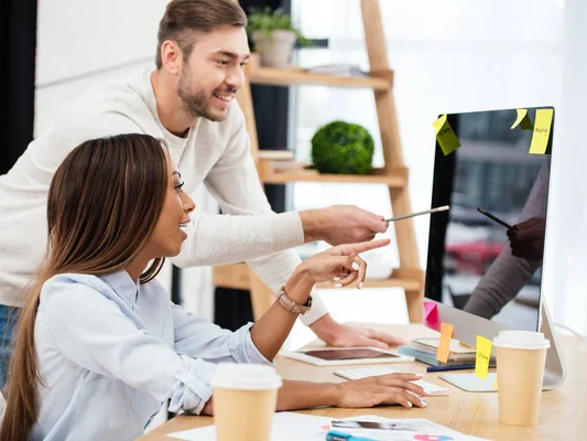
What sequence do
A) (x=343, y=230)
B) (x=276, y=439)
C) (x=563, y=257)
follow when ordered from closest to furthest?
1. (x=563, y=257)
2. (x=276, y=439)
3. (x=343, y=230)

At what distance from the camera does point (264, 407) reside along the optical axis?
930 millimetres

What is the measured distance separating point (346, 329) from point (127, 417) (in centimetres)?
76

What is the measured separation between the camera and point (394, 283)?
3.30 meters

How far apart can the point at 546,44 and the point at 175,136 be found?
180 cm

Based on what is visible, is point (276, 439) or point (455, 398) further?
point (455, 398)

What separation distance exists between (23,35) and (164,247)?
6.10ft

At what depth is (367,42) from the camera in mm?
3436

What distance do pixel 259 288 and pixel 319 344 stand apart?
1095mm

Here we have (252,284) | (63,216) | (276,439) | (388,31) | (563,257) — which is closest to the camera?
(563,257)

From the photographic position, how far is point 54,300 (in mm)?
1273

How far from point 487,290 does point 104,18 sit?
6.72 ft

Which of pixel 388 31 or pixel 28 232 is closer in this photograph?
pixel 28 232

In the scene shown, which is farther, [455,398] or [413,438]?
[455,398]

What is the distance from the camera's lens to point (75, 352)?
4.15 feet

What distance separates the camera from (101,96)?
76.0 inches

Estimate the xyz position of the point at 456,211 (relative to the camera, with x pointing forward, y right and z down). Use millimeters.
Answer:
(1731, 327, -19)

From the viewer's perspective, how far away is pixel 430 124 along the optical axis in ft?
11.8

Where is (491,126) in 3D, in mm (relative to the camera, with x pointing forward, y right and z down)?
(1620, 372, -177)

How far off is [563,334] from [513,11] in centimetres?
170

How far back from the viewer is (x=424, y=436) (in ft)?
3.84

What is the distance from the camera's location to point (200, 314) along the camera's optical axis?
11.9ft

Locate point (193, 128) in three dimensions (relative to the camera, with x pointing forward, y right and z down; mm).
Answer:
(2112, -245, -225)
